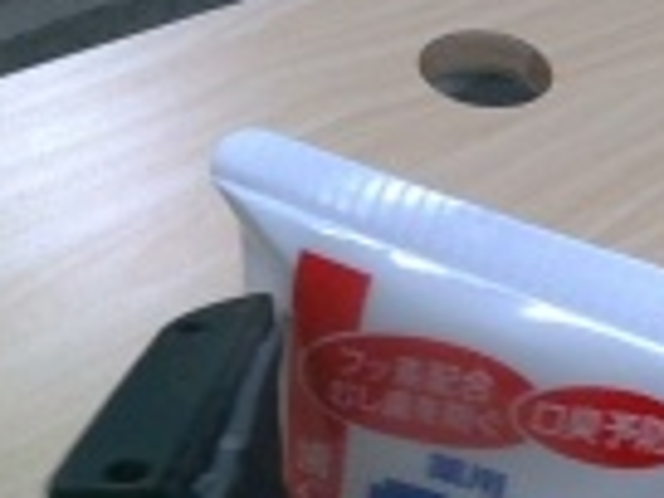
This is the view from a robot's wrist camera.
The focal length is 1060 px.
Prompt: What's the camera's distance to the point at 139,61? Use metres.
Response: 0.385 m.

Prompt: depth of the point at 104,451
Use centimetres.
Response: 7.6 cm.

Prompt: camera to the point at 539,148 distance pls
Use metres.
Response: 0.355 m.

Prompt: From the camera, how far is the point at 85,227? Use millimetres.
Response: 322 mm.

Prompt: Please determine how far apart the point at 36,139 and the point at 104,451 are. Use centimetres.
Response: 29.0 cm.

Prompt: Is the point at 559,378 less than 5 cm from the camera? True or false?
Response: False.

